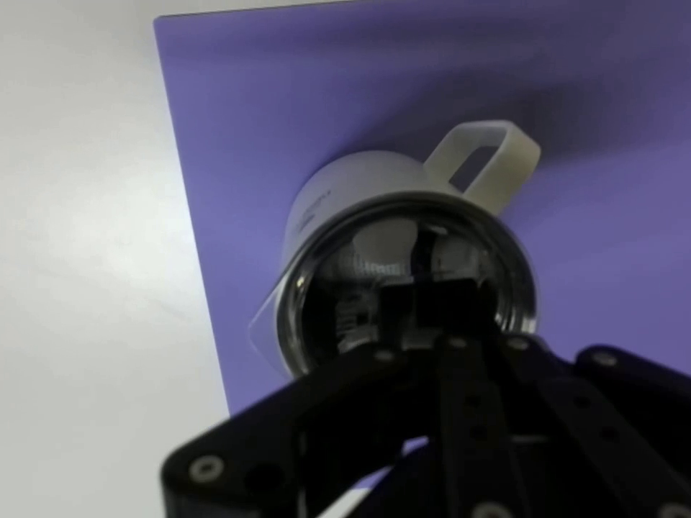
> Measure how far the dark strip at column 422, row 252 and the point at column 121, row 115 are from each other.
About 15.4 centimetres.
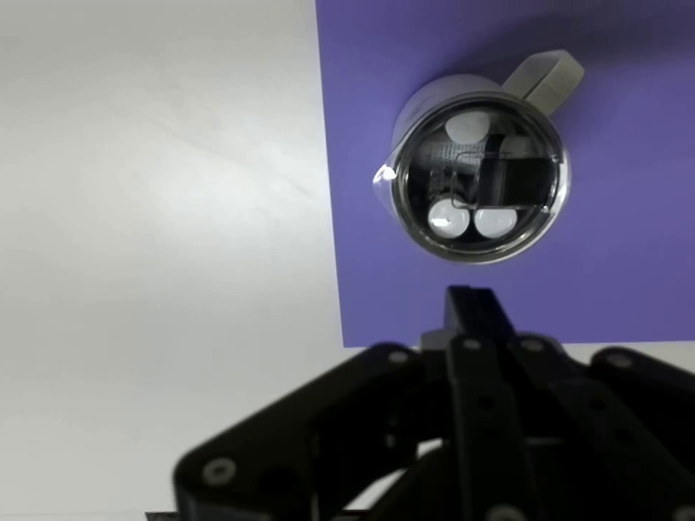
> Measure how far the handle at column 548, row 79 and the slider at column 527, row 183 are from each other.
About 5.2 centimetres.
